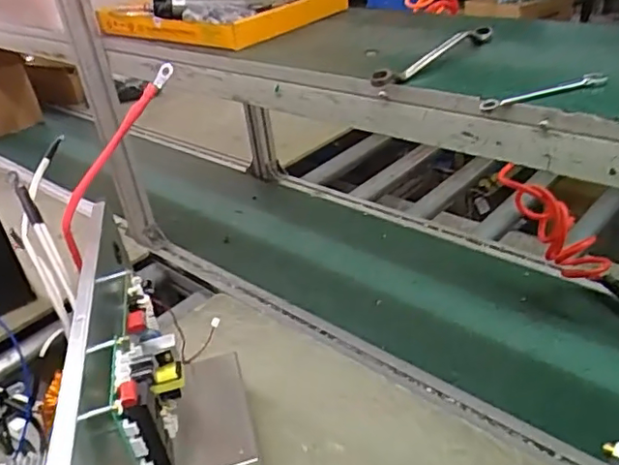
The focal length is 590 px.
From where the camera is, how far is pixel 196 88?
2.898ft

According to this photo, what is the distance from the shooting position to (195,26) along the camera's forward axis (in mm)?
837

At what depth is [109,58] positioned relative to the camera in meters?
0.983

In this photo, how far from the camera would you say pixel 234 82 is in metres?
0.808

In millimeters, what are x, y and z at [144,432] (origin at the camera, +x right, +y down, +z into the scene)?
(-127, 154, 451)

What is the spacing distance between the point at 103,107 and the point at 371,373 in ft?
2.116

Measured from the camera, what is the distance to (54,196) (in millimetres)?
1414

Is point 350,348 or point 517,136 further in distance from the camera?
point 350,348

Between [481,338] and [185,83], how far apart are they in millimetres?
578

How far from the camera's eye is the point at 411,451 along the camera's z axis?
69.7cm

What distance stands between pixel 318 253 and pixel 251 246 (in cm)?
13.4

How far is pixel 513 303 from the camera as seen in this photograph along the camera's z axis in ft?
3.022

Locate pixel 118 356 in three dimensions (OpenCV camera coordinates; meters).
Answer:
(-0.155, 0.100, 0.477)

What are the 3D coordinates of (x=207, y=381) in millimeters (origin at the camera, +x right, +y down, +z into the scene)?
(-142, 207, 818)

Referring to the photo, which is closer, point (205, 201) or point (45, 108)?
point (205, 201)

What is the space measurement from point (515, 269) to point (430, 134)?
48.5 cm

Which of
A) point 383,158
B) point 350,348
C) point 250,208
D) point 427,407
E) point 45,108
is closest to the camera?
point 427,407

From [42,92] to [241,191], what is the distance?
1187 millimetres

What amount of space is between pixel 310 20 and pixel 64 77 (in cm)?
135.2

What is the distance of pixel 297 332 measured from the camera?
0.916 meters

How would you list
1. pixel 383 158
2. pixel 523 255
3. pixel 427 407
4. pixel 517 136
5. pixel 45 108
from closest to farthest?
pixel 517 136
pixel 427 407
pixel 523 255
pixel 383 158
pixel 45 108

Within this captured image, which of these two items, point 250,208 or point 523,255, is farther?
point 250,208

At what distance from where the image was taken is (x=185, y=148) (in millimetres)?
1623
